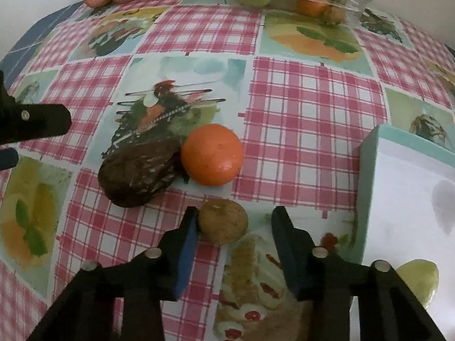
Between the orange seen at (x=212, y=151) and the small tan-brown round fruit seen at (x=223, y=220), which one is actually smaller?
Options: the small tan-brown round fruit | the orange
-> the small tan-brown round fruit
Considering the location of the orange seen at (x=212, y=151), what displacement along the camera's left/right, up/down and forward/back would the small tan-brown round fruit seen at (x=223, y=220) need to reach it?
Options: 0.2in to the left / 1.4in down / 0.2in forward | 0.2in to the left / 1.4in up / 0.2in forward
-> 0.2in to the left / 1.4in up / 0.2in forward
